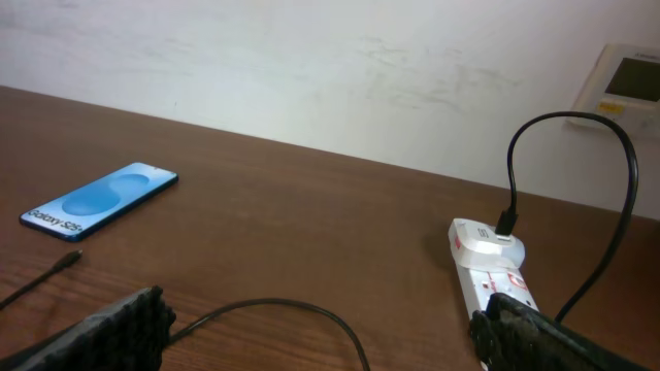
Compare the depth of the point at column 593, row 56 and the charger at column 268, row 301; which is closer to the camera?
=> the charger at column 268, row 301
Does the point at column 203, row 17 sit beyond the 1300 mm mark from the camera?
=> no
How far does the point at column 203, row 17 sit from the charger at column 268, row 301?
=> ~483 mm
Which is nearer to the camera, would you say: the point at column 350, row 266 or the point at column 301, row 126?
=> the point at column 350, row 266
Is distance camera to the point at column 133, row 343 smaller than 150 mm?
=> yes
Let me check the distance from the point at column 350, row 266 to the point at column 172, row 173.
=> ~273 mm
